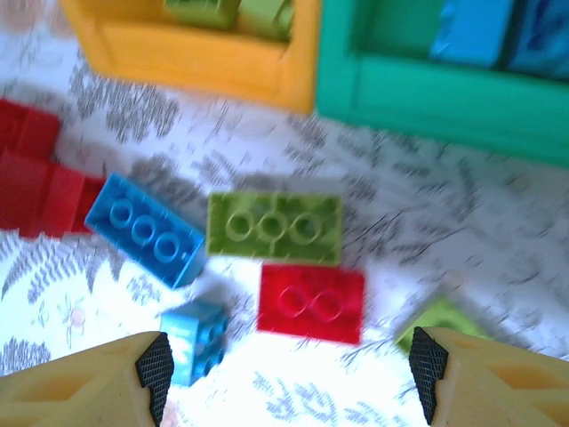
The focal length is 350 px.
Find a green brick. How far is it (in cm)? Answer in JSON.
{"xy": [274, 228], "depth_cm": 16.5}
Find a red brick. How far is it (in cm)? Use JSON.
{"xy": [311, 302], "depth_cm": 15.7}
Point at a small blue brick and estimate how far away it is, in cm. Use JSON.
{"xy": [194, 338], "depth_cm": 15.7}
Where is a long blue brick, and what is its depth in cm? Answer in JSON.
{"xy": [145, 230], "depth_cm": 17.9}
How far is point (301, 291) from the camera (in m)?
0.16
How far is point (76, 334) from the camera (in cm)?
20.7
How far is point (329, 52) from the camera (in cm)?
12.8
